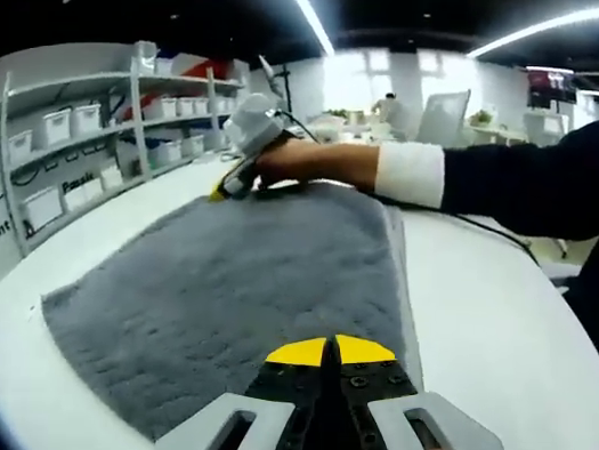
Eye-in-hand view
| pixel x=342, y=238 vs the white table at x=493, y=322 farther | pixel x=342, y=238 |
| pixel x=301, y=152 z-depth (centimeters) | 32.0 |
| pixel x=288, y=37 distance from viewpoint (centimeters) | 385.3 |
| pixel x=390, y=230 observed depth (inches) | 7.7 |
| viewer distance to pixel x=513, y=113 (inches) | 159.3 |
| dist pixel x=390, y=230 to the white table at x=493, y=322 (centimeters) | 11.4 |
